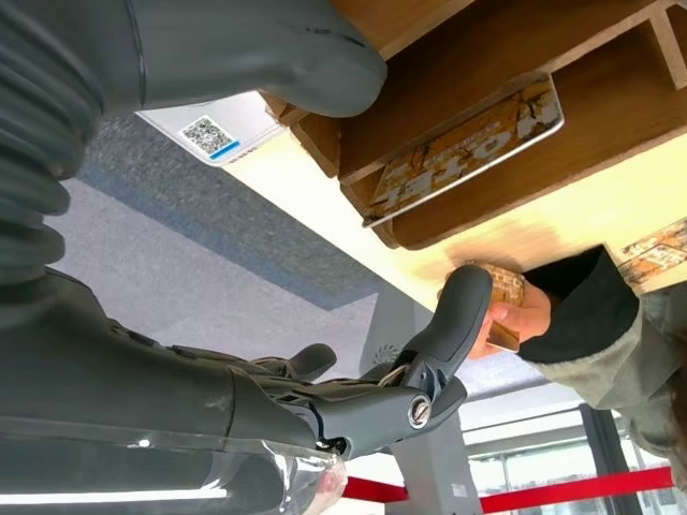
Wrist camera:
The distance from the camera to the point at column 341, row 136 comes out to 19.3 cm.
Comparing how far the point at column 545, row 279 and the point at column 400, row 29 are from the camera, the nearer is the point at column 400, row 29.
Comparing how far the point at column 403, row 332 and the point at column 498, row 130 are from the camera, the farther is the point at column 403, row 332.
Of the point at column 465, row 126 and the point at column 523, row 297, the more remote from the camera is the point at column 523, row 297.
